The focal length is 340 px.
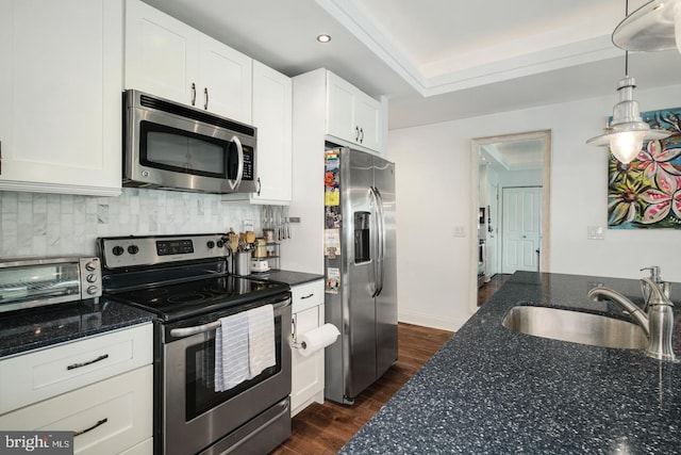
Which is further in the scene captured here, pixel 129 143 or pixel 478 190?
pixel 478 190

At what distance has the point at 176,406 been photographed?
1.39 m

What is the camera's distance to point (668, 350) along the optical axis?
3.15ft

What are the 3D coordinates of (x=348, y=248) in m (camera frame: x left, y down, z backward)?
(-0.05, 0.14, -2.31)

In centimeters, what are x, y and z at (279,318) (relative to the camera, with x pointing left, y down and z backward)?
(34, 50, -189)

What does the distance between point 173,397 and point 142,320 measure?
1.14 ft

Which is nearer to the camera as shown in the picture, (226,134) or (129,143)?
(129,143)

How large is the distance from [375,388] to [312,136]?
6.37ft

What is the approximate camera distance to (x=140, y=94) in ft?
5.17

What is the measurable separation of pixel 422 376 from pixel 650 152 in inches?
133

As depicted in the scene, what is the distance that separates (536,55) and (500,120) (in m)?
1.06

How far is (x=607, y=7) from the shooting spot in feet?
7.58

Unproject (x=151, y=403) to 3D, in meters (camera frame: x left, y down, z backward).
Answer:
(0.76, 0.71, -1.37)

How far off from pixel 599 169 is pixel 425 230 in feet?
5.80

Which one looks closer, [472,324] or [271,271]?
[472,324]

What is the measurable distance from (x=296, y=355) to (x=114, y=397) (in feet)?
3.38

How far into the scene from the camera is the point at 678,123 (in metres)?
2.87

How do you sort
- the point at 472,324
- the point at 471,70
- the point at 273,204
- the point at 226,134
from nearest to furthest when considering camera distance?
1. the point at 472,324
2. the point at 226,134
3. the point at 273,204
4. the point at 471,70

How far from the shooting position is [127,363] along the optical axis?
1.29 meters

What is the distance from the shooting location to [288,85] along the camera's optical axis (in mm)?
2475

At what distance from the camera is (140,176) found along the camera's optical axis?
5.19 feet

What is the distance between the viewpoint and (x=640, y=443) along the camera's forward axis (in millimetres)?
579

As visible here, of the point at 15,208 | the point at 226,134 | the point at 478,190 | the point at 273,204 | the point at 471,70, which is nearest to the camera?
the point at 15,208
